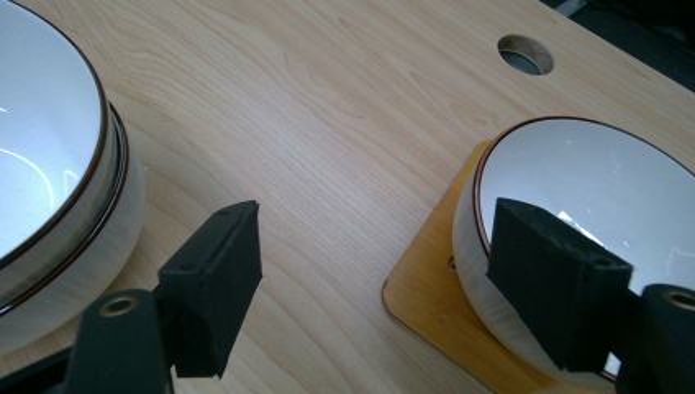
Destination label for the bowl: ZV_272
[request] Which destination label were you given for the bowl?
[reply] ZV_272
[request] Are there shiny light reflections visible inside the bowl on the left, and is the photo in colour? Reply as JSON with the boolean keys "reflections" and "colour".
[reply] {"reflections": true, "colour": true}
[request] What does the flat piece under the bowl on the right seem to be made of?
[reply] Wood or bamboo
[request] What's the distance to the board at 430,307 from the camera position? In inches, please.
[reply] 7.0 in
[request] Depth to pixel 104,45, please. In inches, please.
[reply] 9.2 in
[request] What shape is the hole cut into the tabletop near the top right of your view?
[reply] Round
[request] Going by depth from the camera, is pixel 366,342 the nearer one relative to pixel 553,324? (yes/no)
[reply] no
